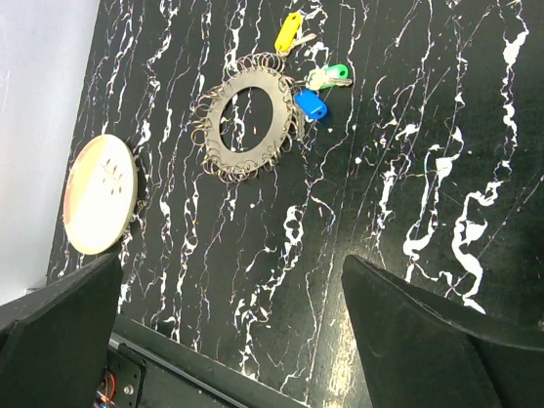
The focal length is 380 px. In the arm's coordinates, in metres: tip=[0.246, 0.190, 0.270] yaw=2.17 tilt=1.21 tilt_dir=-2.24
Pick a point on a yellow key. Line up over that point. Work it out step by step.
Yellow key: pixel (286, 36)
Where the gripper would land: (415, 285)
Offset right in the picture ≈ -0.108 m
Offset up in the picture ≈ 0.300 m
Picture right, in the arm's axes = (cos(yaw), sin(yaw)) = (cos(2.17), sin(2.17)) = (-0.564, 0.826)
Picture up, in the arm's axes = (-sin(yaw), cos(yaw)) = (-0.826, -0.564)
Move = offset right · picture right + offset up · picture up = -0.108 · (-0.564, 0.826) + 0.300 · (-0.826, -0.564) = (-0.187, -0.258) m
Goal = tip + move = (0.246, 0.190) + (-0.187, -0.258) = (0.059, -0.068) m
Distance to move = √((-0.187)² + (-0.258)²) = 0.319 m
Lined up before the move (within 0.02 m)? 0.319 ≥ 0.02, so no
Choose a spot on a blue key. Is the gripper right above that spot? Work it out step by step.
Blue key: pixel (306, 100)
Where the gripper would land: (415, 285)
Offset right in the picture ≈ -0.087 m
Offset up in the picture ≈ 0.207 m
Picture right, in the arm's axes = (cos(yaw), sin(yaw)) = (cos(2.17), sin(2.17)) = (-0.564, 0.826)
Picture up, in the arm's axes = (-sin(yaw), cos(yaw)) = (-0.826, -0.564)
Move = offset right · picture right + offset up · picture up = -0.087 · (-0.564, 0.826) + 0.207 · (-0.826, -0.564) = (-0.122, -0.189) m
Goal = tip + move = (0.246, 0.190) + (-0.122, -0.189) = (0.124, 0.001) m
Distance to move = √((-0.122)² + (-0.189)²) = 0.225 m
Lined up (within 0.02 m)? 0.225 ≥ 0.02, so no
